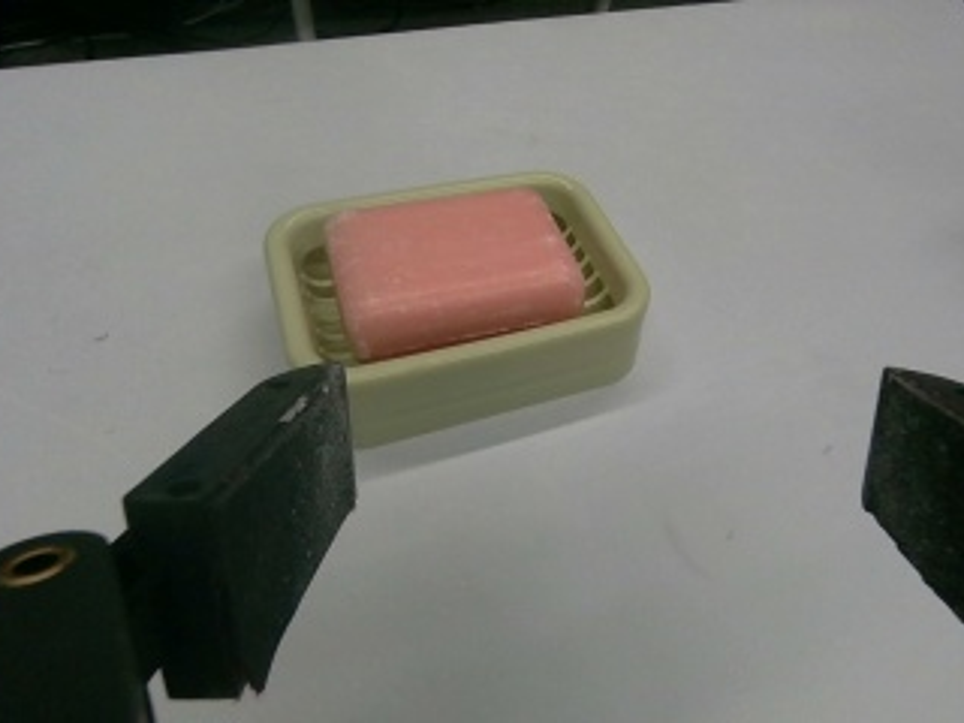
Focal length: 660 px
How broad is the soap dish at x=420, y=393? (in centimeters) Approximately 8 cm.
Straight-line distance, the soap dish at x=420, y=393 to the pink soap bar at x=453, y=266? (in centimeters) Approximately 4 cm.
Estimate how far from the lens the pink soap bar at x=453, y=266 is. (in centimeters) Approximately 20 cm.
